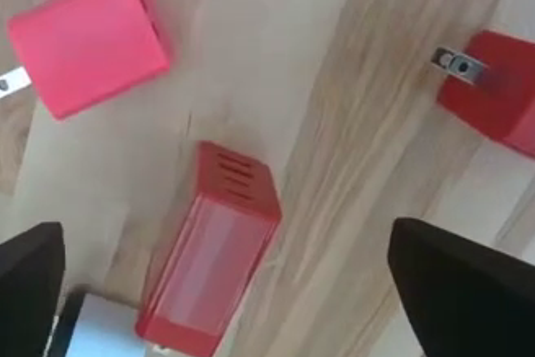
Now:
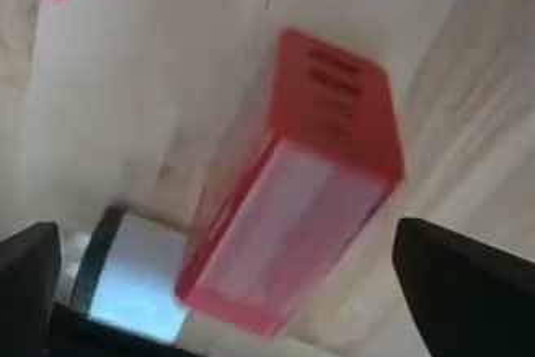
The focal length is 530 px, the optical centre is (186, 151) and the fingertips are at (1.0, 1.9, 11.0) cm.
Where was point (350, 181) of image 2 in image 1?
[249, 221]
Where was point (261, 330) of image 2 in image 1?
[204, 353]
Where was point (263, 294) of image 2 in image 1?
[201, 317]
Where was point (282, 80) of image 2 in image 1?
[202, 167]
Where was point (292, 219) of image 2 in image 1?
[216, 251]
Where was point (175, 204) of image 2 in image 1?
[126, 285]
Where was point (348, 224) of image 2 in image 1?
[252, 250]
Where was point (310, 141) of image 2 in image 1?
[223, 197]
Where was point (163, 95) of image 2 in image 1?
[117, 195]
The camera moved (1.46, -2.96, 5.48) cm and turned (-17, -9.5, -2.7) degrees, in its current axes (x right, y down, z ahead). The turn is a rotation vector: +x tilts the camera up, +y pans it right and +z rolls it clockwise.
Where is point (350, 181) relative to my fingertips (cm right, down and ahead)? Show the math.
Same point in image 1: (249, 221)
Lens distortion: small
With the camera's turn undone = (249, 221) rotated by (17, 9.5, 2.7) degrees = (342, 67)
Parallax in y = 67 − 181 = -114 px
Pixels from centre = 67 − 151 = -84 px
Depth = (focal length × move down − pixels from centre × move ahead) / parallax = (530 × (-2.96) − (-84) × 5.48) / (-114) = (-1568.8 − (-460.32)) / (-114) = -1108.48 / (-114) = 9.7 cm
Right of the camera = (x − centre x) × depth / focal length = (350 − 186) × 9.7 / 530 = 3.0 cm
Down from the camera = (y − centre y) × depth / focal length = (181 − 151) × 9.7 / 530 = 0.5 cm
From the fingertips = (right, down, depth) − fingertips = (3.0, 0.5, 9.7) − (1.0, 1.9, 11.0) = (2.0, -1.4, -1.3) cm
If I closed now, would that point be between the fingertips? maybe
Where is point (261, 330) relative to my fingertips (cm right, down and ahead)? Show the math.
Same point in image 1: (204, 353)
Lens distortion: small
With the camera's turn undone = (204, 353) rotated by (17, 9.5, 2.7) degrees = (284, 191)
Parallax in y = 191 − 330 = -139 px
Pixels from centre = 191 − 151 = 40 px
Depth = (focal length × move down − pixels from centre × move ahead) / parallax = (530 × (-2.96) − 40 × 5.48) / (-139) = (-1568.8 − 219.2) / (-139) = -1788 / (-139) = 12.9 cm
Right of the camera = (x − centre x) × depth / focal length = (261 − 186) × 12.9 / 530 = 1.8 cm
Down from the camera = (y − centre y) × depth / focal length = (330 − 151) × 12.9 / 530 = 4.4 cm
From the fingertips = (right, down, depth) − fingertips = (1.8, 4.4, 12.9) − (1.0, 1.9, 11.0) = (0.8, 2.5, 1.9) cm
If I closed now, would that point be between the fingertips? no
